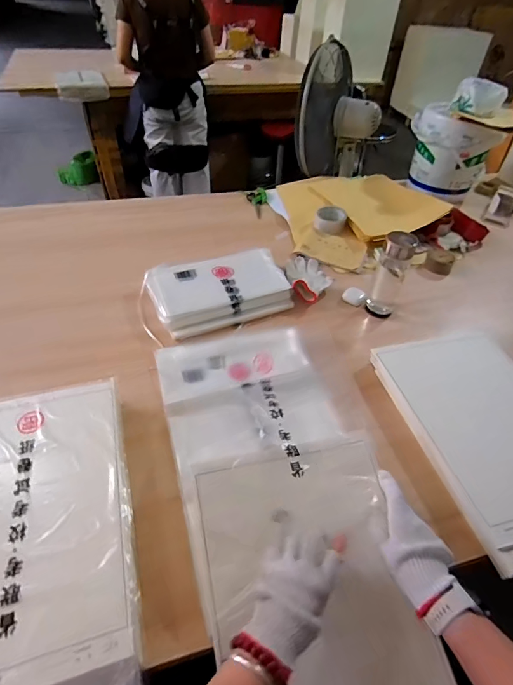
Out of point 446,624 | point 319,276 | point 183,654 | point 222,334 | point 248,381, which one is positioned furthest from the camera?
point 319,276

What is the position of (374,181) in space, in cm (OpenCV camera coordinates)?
(38.3, -52.0, 124.9)

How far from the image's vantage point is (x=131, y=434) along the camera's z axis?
2.145 ft

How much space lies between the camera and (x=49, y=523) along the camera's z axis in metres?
0.488

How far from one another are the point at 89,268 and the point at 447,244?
101.8 centimetres

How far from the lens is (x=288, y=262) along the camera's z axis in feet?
3.383

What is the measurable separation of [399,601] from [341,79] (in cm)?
151.1

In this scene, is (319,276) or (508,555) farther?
(319,276)

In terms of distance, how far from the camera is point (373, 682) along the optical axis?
1.500 feet

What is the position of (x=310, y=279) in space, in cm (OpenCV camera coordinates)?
(13.1, -15.4, 94.0)

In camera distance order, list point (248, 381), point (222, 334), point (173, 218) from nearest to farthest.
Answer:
point (248, 381), point (222, 334), point (173, 218)

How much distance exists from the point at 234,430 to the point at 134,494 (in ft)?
0.583

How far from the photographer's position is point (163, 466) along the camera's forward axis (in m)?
0.613

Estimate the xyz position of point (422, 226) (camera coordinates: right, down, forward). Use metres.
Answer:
(0.492, -0.344, 1.146)

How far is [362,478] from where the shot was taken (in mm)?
546

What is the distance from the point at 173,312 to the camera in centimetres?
81.0

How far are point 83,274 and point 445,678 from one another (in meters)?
1.105

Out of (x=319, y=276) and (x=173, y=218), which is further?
(x=173, y=218)

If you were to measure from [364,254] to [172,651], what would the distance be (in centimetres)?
93.2

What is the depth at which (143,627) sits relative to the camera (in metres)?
0.464

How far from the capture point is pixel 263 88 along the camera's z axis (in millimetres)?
2305

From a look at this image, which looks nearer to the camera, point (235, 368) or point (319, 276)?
point (235, 368)

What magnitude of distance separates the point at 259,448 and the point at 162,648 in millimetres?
256
